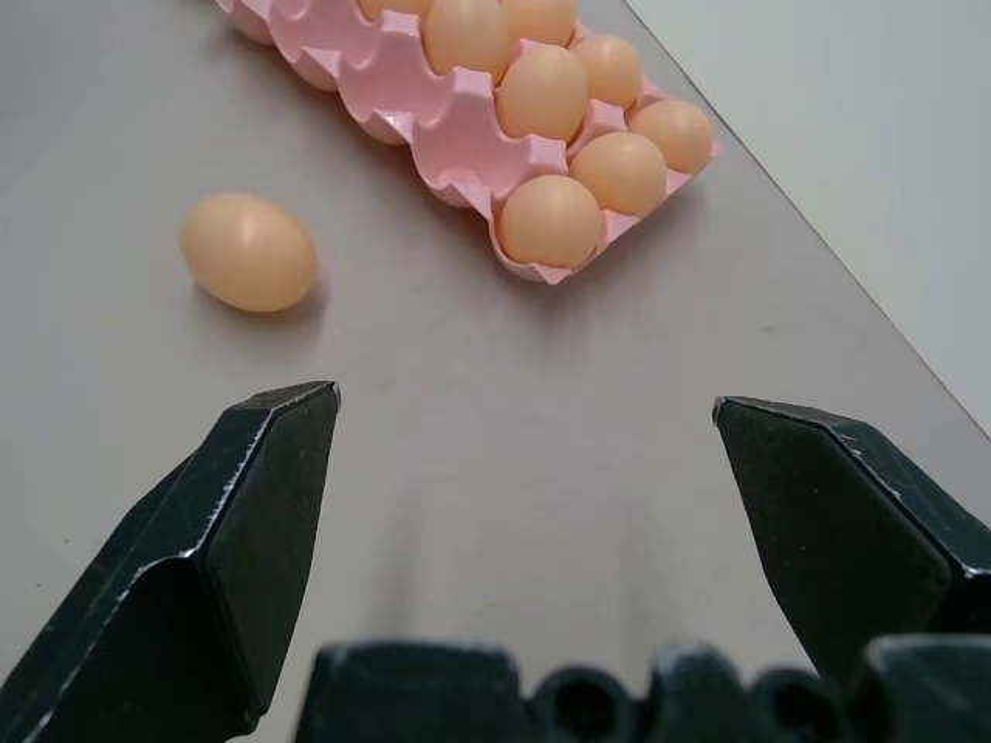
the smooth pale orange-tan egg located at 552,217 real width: 1.6 inches
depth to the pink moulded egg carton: 10.1 inches
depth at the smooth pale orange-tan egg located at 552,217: 9.1 inches
